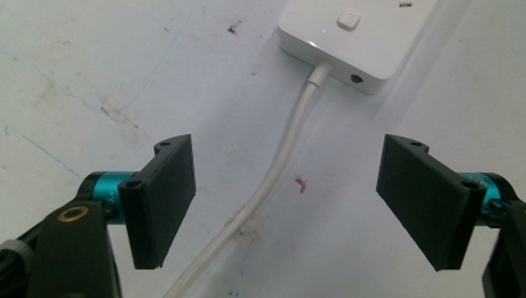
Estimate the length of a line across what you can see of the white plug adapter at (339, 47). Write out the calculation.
Real size ≈ 8.7 cm
Endpoints: (282, 47), (412, 47)
Size in the image = 412 - 282 = 130 px
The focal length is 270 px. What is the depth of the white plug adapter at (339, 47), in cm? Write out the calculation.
Distance from the camera = focal length · real size / size in the image = 270 · 8.7 / 130 = 18.1 cm
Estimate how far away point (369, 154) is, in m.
0.192
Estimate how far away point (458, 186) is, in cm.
7.0
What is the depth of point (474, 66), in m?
0.191
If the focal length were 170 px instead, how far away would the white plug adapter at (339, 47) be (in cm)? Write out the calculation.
Distance from the camera = focal length · real size / size in the image = 170 · 8.7 / 130 = 11.4 cm
